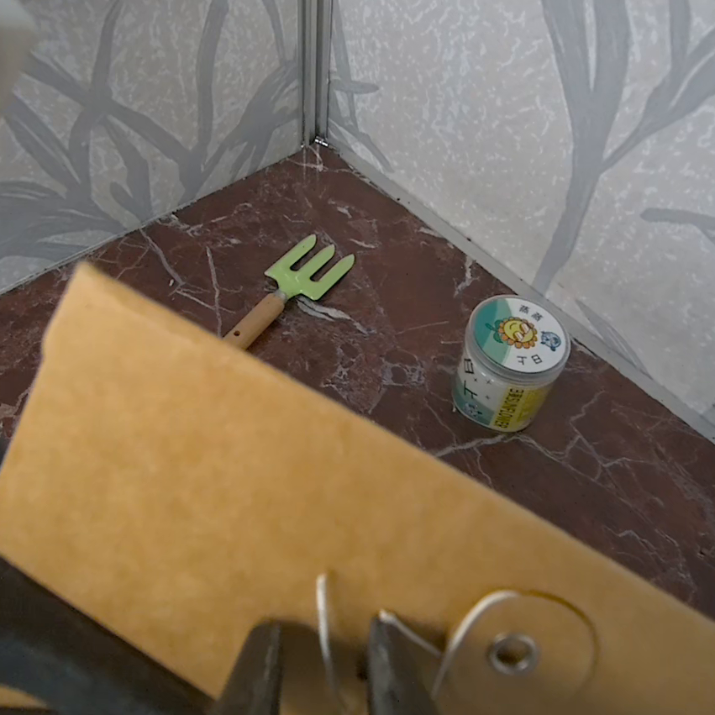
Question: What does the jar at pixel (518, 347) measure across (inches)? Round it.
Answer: 3 inches

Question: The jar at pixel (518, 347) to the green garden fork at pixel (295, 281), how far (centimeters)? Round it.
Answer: 25 centimeters

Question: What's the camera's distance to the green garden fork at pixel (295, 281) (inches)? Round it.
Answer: 24 inches

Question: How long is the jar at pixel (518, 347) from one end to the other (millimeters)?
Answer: 109 millimeters

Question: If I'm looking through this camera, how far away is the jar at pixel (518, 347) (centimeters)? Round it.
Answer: 47 centimeters

